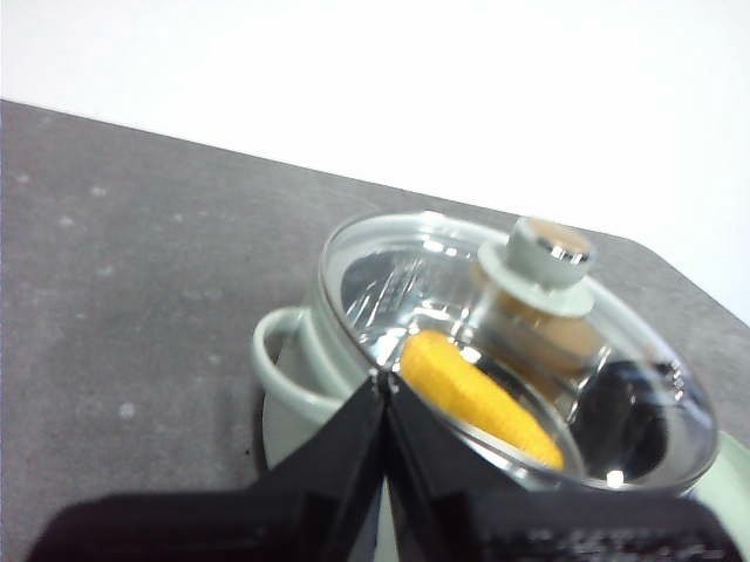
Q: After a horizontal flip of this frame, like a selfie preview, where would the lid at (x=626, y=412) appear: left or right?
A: Left.
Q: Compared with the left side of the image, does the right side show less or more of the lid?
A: More.
